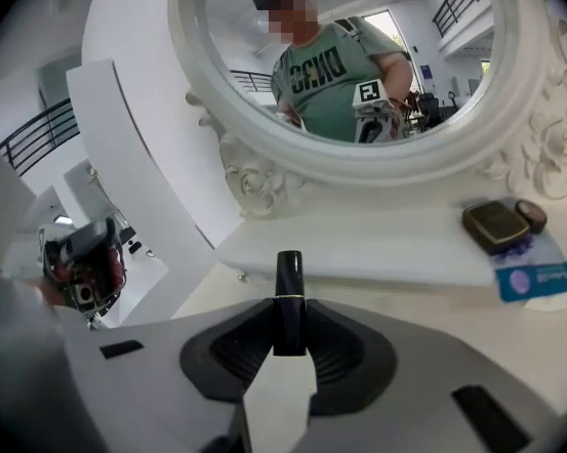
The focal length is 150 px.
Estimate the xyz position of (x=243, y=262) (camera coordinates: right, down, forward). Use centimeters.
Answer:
(-7.0, 6.3, 26.2)

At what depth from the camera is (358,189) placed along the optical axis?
0.673 ft

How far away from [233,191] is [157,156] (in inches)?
21.24

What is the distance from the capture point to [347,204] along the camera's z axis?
0.236m

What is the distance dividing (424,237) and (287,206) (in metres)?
0.232

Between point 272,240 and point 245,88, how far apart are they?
0.281 meters

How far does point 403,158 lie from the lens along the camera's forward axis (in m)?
0.144

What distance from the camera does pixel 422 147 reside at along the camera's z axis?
0.417 feet

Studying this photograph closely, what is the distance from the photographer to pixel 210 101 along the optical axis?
21.4 centimetres

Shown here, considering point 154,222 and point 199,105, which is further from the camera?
point 154,222

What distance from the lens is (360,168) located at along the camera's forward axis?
179 millimetres

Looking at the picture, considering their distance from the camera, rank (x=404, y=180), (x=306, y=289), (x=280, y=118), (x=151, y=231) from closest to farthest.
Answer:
(x=404, y=180)
(x=280, y=118)
(x=306, y=289)
(x=151, y=231)

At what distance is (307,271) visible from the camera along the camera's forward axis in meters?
0.194

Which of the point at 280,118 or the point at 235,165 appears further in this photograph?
the point at 235,165

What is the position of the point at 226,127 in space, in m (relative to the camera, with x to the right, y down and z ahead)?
(-0.104, -0.177, 0.241)

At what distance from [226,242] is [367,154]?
34.2cm

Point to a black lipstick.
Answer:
[289,297]

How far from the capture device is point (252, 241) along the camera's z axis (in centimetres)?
31.0
